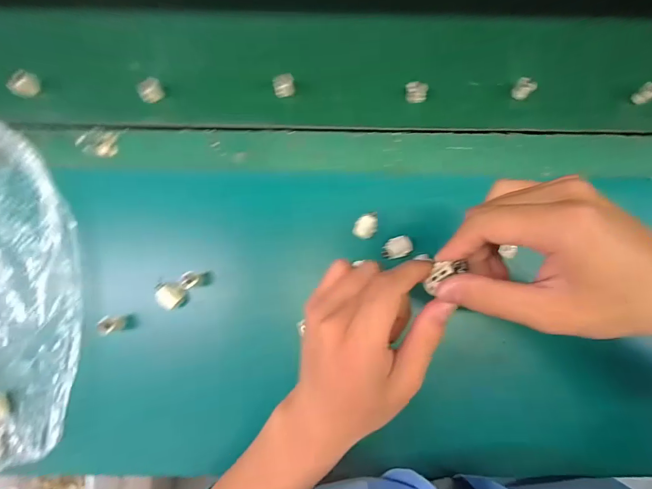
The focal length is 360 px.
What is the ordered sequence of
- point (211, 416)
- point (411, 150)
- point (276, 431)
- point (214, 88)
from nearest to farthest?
1. point (276, 431)
2. point (411, 150)
3. point (214, 88)
4. point (211, 416)

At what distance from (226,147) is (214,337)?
0.260m

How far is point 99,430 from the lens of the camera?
39.5 cm

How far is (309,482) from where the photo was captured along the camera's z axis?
0.244 m

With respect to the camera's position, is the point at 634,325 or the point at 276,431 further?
the point at 276,431

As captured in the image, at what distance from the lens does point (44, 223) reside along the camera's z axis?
1.315ft

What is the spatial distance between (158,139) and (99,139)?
63 mm

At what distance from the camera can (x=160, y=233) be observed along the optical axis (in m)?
0.445

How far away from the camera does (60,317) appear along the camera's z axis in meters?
0.386

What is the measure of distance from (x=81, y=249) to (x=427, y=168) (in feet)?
1.199

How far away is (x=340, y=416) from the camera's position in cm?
22.4

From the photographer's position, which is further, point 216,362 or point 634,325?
point 216,362

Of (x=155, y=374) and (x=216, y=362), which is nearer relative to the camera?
(x=155, y=374)

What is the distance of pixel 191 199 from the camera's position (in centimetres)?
43.4

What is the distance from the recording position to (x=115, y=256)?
41.7 cm

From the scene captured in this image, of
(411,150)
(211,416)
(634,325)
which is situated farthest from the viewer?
(211,416)

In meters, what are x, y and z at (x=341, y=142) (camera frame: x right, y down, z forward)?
(0.018, -0.112, 0.394)

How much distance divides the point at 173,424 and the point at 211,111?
1.232 feet

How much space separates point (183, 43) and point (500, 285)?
1.319 feet

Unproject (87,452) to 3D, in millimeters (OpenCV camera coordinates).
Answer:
(-230, 203, 383)

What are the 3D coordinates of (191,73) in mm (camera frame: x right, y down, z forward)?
(-145, -188, 408)

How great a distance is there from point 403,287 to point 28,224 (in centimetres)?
40.5

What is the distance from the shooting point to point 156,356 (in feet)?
1.496
